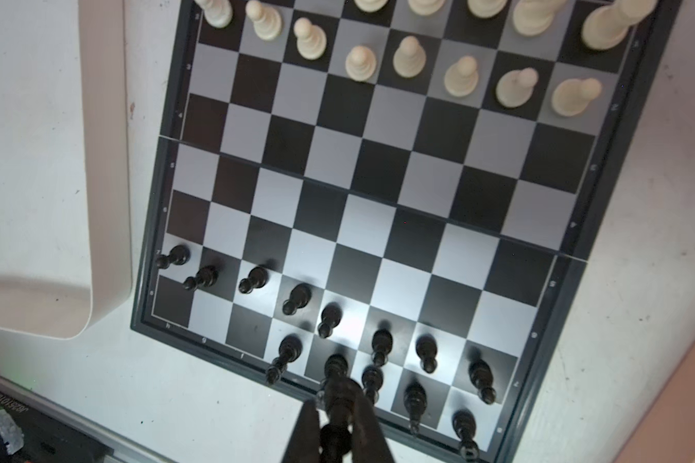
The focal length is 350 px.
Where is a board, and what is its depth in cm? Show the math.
Pixel: (417, 200)
Edge pixels: (170, 78), (596, 232)
Span in the image = sqrt((596 - 170)**2 + (232 - 78)**2) = 453 px
Actual span ~ 24.7 cm
Distance = focal length * actual span / span in the image = 350 * 24.7 / 453 = 19.1 cm
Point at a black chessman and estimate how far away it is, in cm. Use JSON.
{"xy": [465, 428], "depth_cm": 18.6}
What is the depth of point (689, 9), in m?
0.170
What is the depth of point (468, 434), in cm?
18.3
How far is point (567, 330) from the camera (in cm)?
19.7
